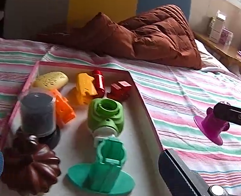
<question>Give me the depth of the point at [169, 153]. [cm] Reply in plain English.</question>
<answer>From where the picture was taken, the point at [169, 153] is about 10.6 cm away.</answer>
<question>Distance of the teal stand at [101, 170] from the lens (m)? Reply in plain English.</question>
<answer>The teal stand at [101, 170] lies at roughly 0.160 m from the camera.</answer>
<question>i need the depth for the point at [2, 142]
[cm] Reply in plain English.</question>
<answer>The estimated depth of the point at [2, 142] from the camera is 16.8 cm.</answer>
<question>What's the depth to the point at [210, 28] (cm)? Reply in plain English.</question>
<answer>The distance between the lens and the point at [210, 28] is 137.3 cm.</answer>
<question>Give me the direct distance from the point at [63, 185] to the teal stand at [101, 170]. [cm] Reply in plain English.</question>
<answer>The point at [63, 185] and the teal stand at [101, 170] are 5.6 cm apart.</answer>
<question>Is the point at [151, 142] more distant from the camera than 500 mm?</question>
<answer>no</answer>
